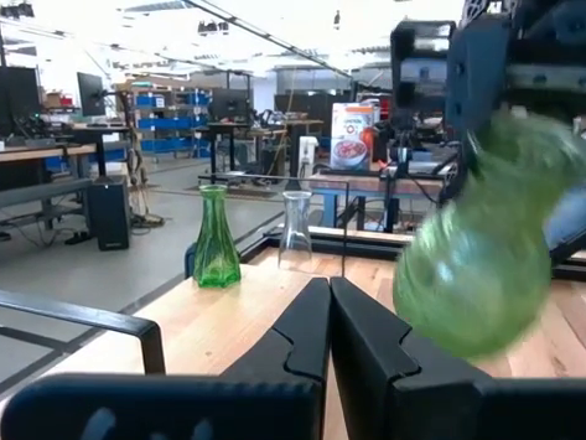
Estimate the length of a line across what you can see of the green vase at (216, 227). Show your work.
Real size ≈ 13.3 cm
Endpoints: (216, 185), (216, 286)
Size in the image = 286 − 185 = 101 px
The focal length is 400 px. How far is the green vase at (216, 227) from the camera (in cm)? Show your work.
Distance = focal length × real size ÷ size in the image = 400 × 13.3 ÷ 101 = 52.7 cm
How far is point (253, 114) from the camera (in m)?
5.103
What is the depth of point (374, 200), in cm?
186.8
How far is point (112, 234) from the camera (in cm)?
352.3
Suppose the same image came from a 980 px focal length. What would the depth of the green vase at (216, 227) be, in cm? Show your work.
Distance = focal length × real size ÷ size in the image = 980 × 13.3 ÷ 101 = 129.0 cm
